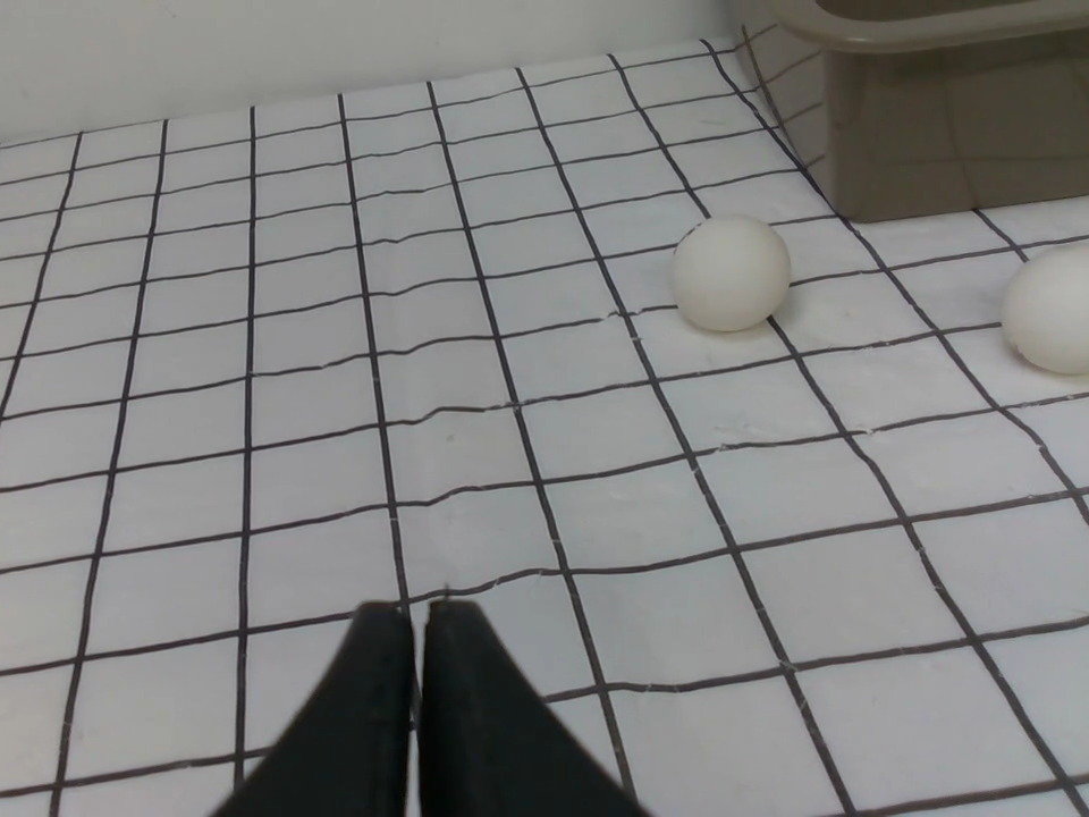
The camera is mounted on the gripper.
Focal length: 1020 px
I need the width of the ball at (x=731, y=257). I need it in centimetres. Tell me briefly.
The real width of the ball at (x=731, y=257) is roughly 3.9 centimetres.
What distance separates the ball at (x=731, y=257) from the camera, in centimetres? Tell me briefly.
The ball at (x=731, y=257) appears at a camera distance of 34.4 centimetres.
